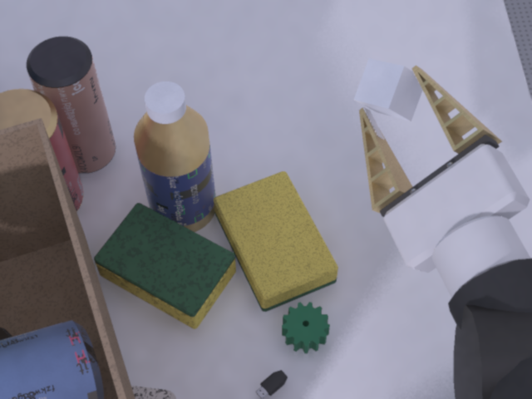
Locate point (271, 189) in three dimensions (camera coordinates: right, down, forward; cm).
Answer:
(0.5, -0.8, 79.3)

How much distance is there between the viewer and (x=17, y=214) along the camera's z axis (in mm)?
736

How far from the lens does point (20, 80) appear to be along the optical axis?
892mm

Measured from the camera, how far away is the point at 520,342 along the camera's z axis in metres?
0.564

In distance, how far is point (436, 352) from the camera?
0.743 m

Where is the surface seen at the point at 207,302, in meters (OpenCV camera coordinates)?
(-0.048, 0.084, 0.746)

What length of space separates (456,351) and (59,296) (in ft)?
1.094

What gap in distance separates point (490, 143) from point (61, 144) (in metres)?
0.335

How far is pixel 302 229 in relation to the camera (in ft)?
2.534

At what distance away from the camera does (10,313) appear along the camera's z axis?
2.492 feet

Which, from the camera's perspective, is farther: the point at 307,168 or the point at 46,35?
the point at 46,35

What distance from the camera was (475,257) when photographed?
618 mm

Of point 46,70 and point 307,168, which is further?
point 307,168

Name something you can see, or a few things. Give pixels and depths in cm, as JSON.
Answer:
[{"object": "plug", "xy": [272, 384], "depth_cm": 72.4}, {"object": "gear", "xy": [305, 327], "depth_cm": 73.7}]

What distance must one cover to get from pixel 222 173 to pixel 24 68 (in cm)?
23.3

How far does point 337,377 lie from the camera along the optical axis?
73.3 centimetres

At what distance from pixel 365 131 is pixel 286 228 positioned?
0.110 m

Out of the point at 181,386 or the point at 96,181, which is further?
the point at 96,181
